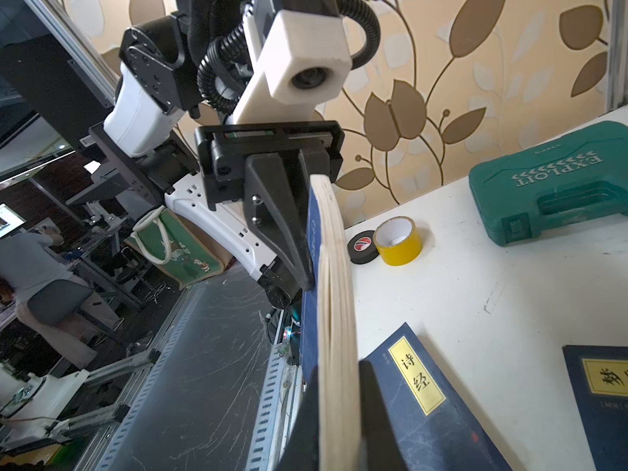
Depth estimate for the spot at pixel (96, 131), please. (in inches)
Approximately 15.6 in.
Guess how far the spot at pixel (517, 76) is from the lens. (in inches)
I'd estimate 22.0 in.
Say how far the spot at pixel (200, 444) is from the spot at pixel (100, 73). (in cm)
The distance is about 76.1 cm.
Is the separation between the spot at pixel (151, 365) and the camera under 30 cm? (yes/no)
no
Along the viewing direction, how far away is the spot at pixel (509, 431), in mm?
Estimated at 267 mm.
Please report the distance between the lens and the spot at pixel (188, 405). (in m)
Close to 0.561 m.
